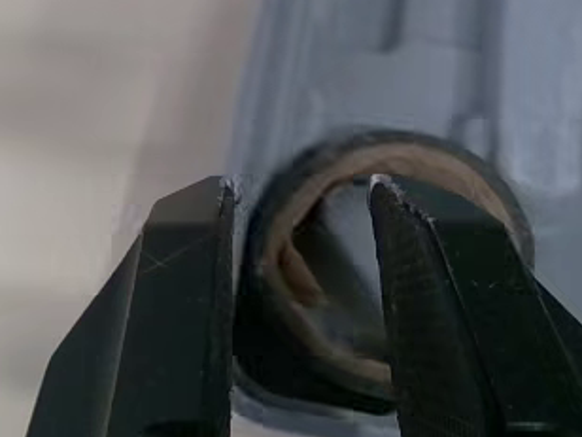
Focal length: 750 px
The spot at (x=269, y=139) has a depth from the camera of 124 millimetres.
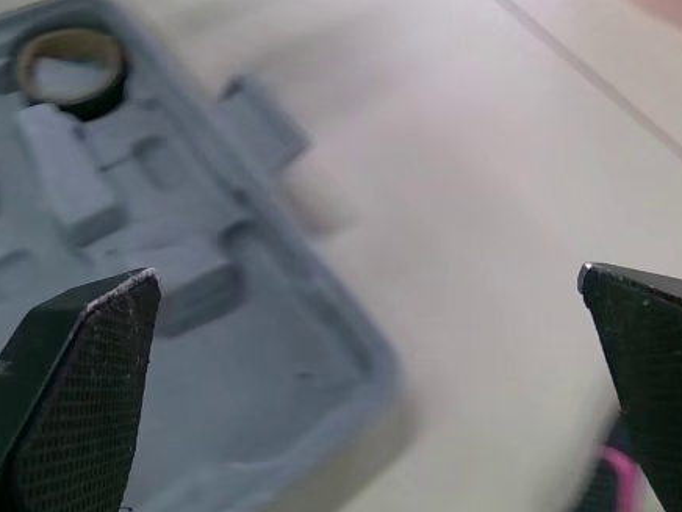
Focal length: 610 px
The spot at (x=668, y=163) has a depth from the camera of 272 millimetres.
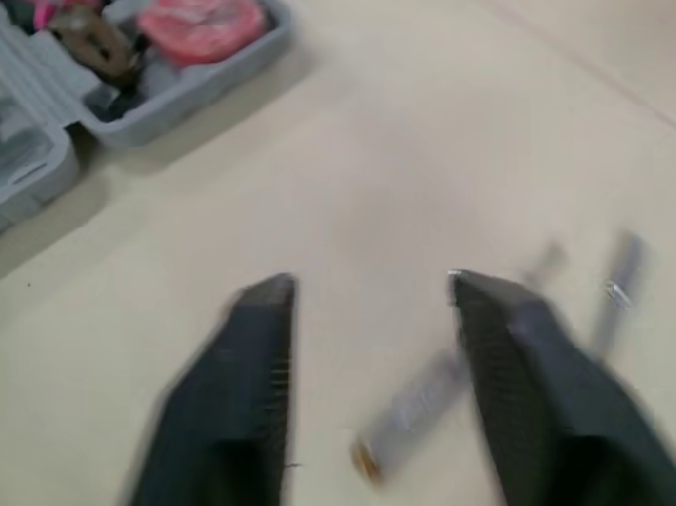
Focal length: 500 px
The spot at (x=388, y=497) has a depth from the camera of 172 millimetres.
